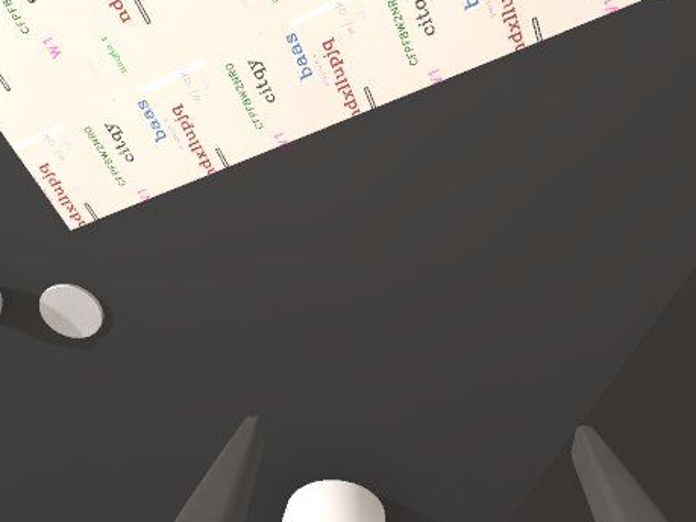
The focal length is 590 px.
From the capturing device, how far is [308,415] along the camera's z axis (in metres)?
0.26

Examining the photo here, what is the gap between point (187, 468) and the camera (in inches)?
11.13

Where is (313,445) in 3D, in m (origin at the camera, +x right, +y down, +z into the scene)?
(-0.016, 0.084, 0.270)

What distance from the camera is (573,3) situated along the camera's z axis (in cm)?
17.6

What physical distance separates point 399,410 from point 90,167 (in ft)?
0.51

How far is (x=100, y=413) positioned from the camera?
0.27 metres

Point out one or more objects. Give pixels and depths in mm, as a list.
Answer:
- coin (72, 310): 241 mm

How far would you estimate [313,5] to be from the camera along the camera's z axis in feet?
0.60

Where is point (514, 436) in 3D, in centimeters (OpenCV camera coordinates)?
(7.3, 7.7, 26.0)

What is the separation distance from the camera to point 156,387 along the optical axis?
0.853ft

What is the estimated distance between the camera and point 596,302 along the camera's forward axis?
22.5cm

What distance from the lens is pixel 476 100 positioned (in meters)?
0.19
